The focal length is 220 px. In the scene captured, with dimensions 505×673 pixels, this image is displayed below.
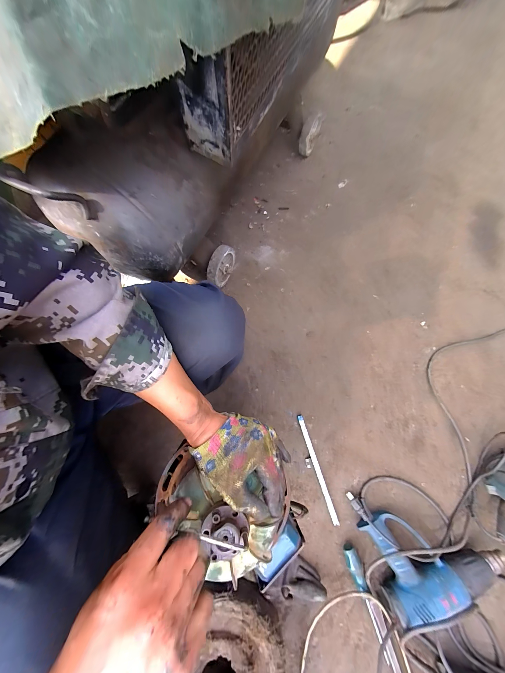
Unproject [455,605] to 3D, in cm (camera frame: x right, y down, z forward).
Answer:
(39.0, 51.6, 41.6)

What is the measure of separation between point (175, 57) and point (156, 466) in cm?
70.9

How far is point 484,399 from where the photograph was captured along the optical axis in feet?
1.88

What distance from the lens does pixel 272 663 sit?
403mm

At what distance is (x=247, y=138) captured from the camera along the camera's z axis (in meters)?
0.36

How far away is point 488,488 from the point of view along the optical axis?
493 mm

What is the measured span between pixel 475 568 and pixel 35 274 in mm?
878

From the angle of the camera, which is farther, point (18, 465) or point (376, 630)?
point (376, 630)

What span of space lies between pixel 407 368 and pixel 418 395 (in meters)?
0.07

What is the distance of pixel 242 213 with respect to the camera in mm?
746

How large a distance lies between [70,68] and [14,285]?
0.18 meters

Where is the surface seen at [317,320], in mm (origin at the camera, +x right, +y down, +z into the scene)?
(189, -48, 636)

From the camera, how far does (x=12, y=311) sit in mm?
171

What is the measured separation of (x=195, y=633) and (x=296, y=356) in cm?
51.0

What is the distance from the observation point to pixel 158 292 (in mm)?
334

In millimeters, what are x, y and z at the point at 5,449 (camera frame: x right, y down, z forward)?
(-226, 103, 198)

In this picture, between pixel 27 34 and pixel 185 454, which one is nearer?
pixel 27 34

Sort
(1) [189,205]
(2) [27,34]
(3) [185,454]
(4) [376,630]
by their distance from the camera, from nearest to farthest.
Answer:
(2) [27,34] < (3) [185,454] < (1) [189,205] < (4) [376,630]

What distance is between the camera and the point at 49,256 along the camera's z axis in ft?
0.64

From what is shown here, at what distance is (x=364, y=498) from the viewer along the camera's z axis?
1.692ft

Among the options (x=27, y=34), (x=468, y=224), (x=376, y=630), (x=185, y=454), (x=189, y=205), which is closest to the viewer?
(x=27, y=34)

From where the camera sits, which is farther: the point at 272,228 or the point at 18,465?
the point at 272,228

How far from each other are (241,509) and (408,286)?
70.8 cm
